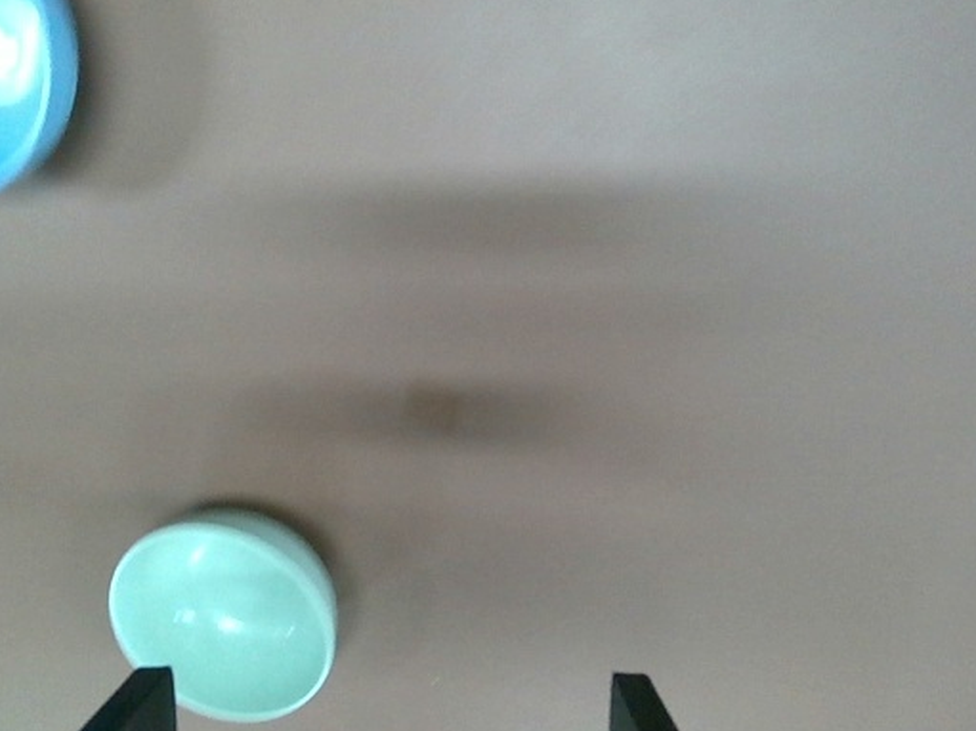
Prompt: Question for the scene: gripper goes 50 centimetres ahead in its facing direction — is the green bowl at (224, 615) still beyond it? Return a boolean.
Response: False

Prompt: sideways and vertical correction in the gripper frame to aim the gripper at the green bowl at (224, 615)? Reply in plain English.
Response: Move 12.5 centimetres to the left and 9.6 centimetres down.

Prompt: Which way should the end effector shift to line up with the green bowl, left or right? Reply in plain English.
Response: Left, judging by the image.

